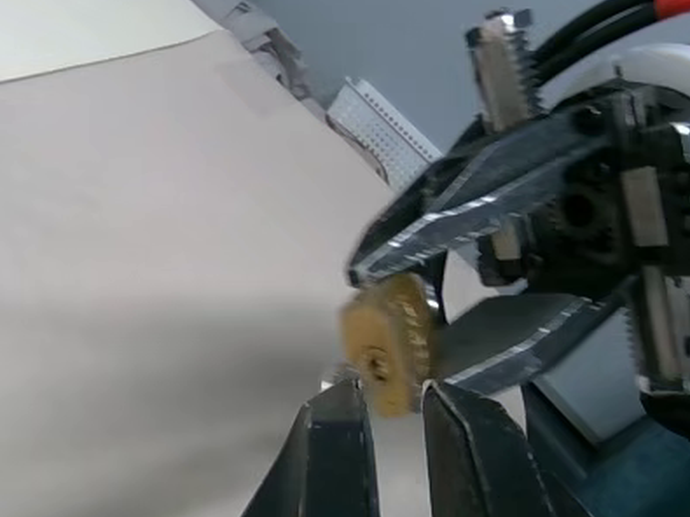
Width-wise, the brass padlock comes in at 17 mm.
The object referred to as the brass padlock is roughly 26 mm long.
